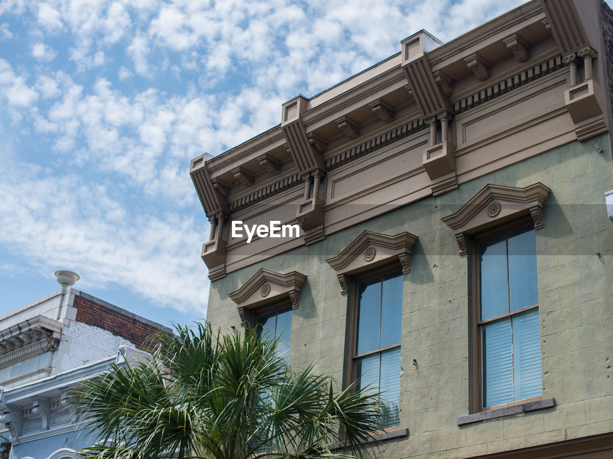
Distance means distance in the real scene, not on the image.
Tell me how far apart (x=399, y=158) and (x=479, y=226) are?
8.69ft

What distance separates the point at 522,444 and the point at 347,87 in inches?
319

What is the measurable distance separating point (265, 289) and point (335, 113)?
3620mm

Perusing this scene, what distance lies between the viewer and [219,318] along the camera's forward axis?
17.4 meters

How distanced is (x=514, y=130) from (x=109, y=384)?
7471mm

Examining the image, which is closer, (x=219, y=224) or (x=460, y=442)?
(x=460, y=442)

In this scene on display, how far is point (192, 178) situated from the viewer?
61.6 feet

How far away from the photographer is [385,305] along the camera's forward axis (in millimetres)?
14920

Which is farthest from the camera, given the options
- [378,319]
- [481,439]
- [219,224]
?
[219,224]

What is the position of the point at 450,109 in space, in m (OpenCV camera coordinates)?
(2.50, -2.08, 15.08)

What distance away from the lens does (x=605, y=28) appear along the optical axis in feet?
47.7

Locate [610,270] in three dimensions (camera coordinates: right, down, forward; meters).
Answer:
(4.12, 0.56, 11.73)

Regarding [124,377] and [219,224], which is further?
[219,224]

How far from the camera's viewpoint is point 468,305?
43.6ft

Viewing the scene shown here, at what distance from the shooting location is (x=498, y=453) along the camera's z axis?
1148 cm

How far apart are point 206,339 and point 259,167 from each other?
591cm

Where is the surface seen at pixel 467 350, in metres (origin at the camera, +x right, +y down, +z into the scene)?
(2.40, 1.79, 12.87)

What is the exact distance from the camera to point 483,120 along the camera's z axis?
14.7m

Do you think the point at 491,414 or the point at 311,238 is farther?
the point at 311,238

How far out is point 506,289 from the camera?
1321 cm

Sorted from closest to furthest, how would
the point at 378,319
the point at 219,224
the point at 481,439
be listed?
the point at 481,439, the point at 378,319, the point at 219,224

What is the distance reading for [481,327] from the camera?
13.2m

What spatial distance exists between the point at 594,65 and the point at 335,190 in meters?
5.39
